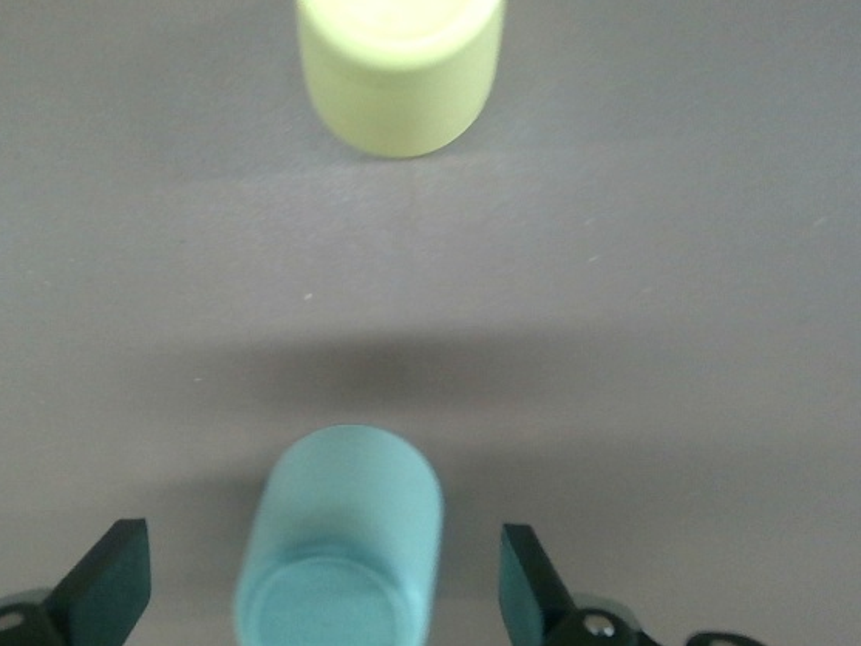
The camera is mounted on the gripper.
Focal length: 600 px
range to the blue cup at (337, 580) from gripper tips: 0.014 m
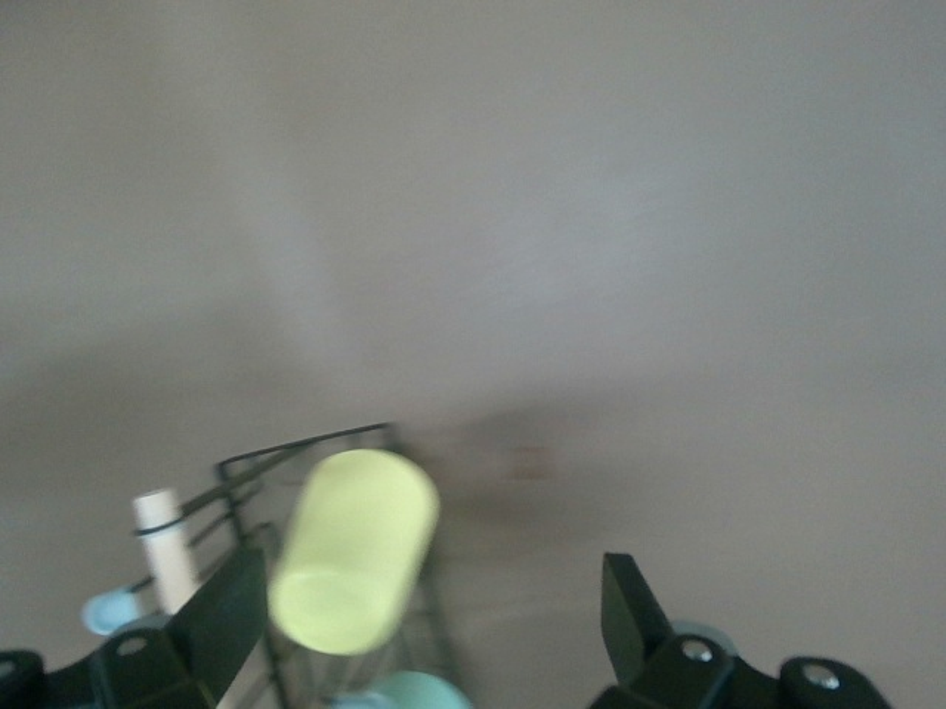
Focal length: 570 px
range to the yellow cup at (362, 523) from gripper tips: 0.109 m
